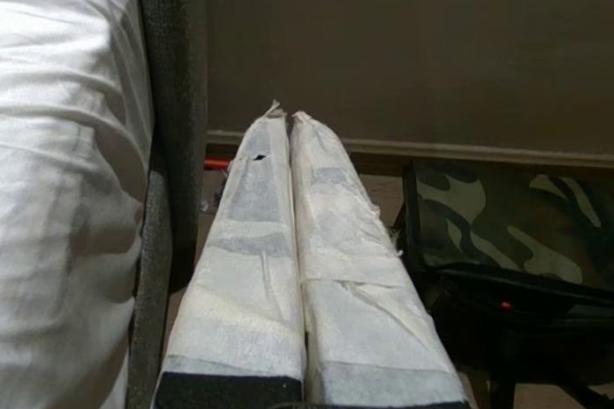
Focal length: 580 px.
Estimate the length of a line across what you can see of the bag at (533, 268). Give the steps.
True span ~ 29.6 cm
Edges: (525, 381), (541, 174)
Span in the image = sqrt((541 - 525)**2 + (381 - 174)**2) = 208 px
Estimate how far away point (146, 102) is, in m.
0.551
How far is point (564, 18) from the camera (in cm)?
79.9
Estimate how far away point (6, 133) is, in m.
0.320
